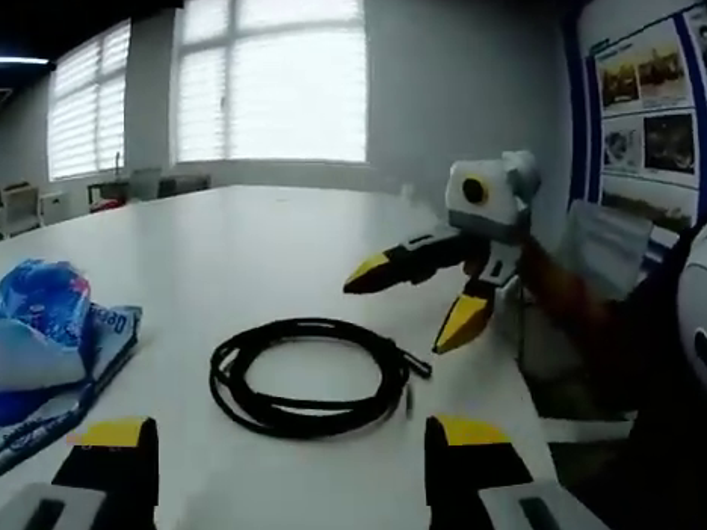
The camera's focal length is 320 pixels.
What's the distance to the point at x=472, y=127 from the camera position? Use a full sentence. The point at x=472, y=127 has a depth from the camera of 2.0 meters.
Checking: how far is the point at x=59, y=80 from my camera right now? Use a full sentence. Looking through the camera, the point at x=59, y=80 is about 2.3 meters away.
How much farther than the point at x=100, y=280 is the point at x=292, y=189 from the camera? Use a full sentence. The extra depth of the point at x=292, y=189 over the point at x=100, y=280 is 1.2 meters.
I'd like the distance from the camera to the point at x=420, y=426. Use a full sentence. The z-distance from the camera to the point at x=420, y=426 is 0.2 meters.
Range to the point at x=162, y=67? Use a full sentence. Seen from the camera, the point at x=162, y=67 lies at a depth of 2.2 meters.
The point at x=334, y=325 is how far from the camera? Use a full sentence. Measured from the camera, the point at x=334, y=325 is 0.3 meters away.
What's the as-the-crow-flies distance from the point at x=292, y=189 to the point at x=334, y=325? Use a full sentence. The segment joining the point at x=292, y=189 and the point at x=334, y=325 has a length of 1.4 meters.
